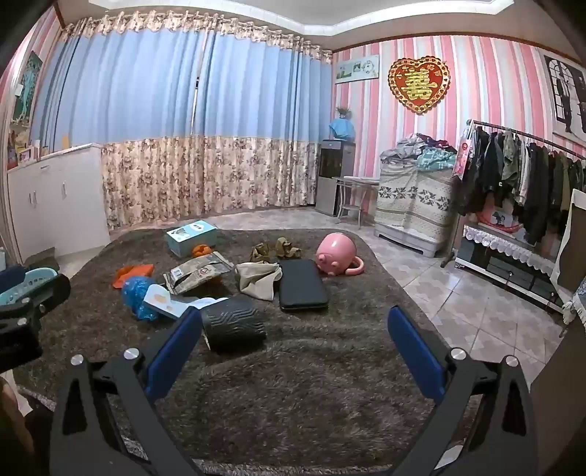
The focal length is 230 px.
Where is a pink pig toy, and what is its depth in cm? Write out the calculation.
Pixel: (335, 254)
Endpoints: (339, 232), (340, 275)
Size in the image = sqrt((340 - 339)**2 + (275 - 232)**2) = 43 px
Physical size ~ 9.1 cm
Distance = focal length * physical size / size in the image = 230 * 9.1 / 43 = 48.7 cm
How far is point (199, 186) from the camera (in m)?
2.378
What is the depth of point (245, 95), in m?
2.261
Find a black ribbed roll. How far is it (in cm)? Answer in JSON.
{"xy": [234, 324], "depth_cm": 25.3}
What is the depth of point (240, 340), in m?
0.251
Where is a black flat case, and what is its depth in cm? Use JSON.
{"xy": [301, 285], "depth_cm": 39.6}
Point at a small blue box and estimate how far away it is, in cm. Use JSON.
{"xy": [190, 232], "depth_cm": 50.6}
